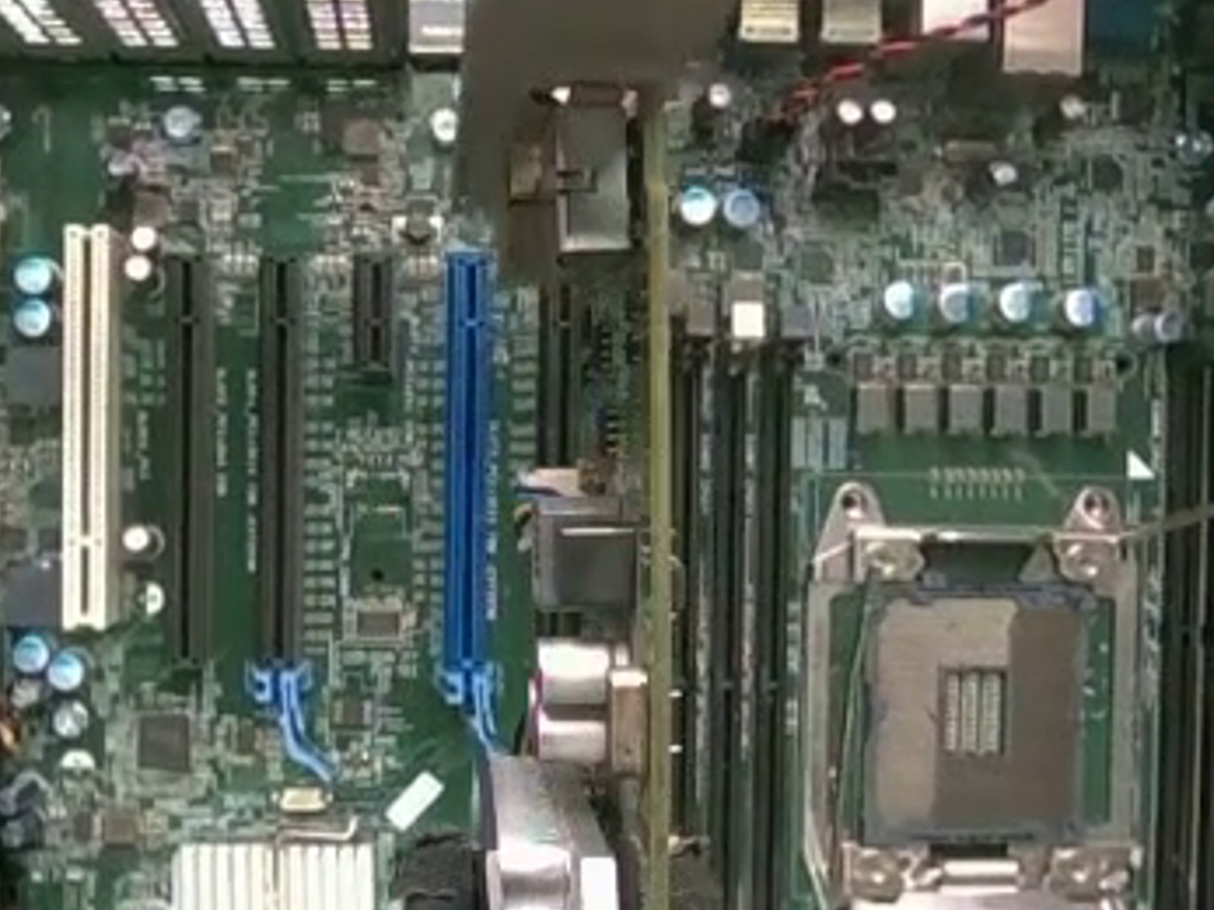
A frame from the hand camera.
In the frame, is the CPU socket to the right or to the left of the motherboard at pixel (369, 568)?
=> Right.
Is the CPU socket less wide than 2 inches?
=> No.
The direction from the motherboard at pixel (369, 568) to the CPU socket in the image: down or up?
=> Down.
